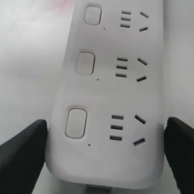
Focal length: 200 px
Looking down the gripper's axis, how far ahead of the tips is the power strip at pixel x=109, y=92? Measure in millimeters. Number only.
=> 10
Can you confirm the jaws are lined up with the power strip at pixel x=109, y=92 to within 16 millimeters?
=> nope
